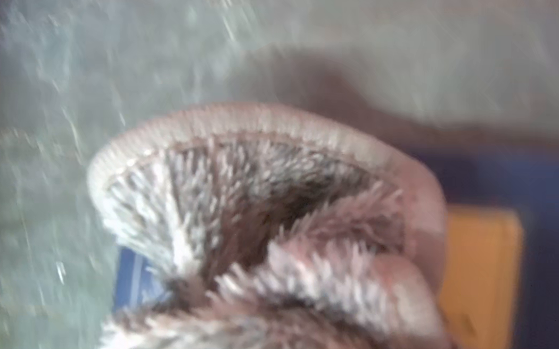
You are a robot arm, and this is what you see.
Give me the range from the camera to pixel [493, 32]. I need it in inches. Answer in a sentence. The distance between the lens and pixel [493, 32] is 4.1 in.
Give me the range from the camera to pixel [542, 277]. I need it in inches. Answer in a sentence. The distance between the lens and pixel [542, 277] is 3.3 in.
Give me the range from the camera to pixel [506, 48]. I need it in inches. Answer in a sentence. The distance between the lens and pixel [506, 48] is 4.0 in.
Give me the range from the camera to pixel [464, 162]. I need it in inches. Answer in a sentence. The distance between the lens and pixel [464, 162] is 3.7 in.
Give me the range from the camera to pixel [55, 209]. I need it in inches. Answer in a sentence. The distance between the lens and pixel [55, 209] is 6.2 in.
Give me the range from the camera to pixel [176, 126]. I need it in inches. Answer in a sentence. The distance between the lens and pixel [176, 126] is 3.1 in.
